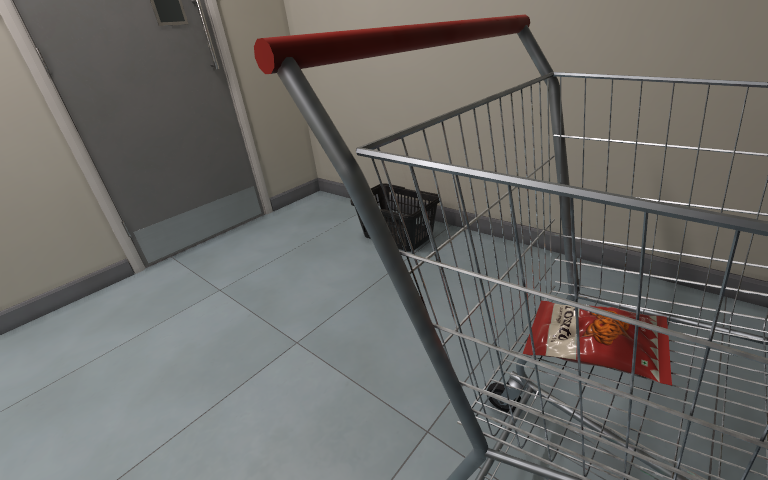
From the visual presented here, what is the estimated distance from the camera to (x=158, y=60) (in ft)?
6.05

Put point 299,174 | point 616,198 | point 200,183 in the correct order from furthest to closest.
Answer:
point 299,174 → point 200,183 → point 616,198

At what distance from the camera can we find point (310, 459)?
101.7 centimetres

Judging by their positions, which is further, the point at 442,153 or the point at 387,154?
the point at 442,153

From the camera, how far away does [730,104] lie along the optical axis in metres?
1.19

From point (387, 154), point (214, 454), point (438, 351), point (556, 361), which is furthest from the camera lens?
point (556, 361)

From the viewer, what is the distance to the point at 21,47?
147.0 centimetres

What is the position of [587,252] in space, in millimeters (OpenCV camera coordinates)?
(940, 58, 1690)

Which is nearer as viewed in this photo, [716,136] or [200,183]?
[716,136]

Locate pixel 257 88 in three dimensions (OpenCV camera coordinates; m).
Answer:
(-0.786, -0.941, 2.273)

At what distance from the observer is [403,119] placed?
6.752 feet

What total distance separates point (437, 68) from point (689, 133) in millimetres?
1065

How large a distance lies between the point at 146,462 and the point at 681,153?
6.633 feet

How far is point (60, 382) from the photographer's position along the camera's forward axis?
53.47 inches

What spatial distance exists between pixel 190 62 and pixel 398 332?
178.7 centimetres

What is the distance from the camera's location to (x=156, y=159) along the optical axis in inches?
76.80

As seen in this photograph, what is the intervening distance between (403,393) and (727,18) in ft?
5.01

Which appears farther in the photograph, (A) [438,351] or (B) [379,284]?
(B) [379,284]

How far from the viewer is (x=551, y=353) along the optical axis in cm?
57.6

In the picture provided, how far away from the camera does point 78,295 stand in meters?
1.83

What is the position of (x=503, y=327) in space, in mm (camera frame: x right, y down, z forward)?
(452, 331, 1385)

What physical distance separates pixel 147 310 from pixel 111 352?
257 mm

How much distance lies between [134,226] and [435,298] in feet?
5.35
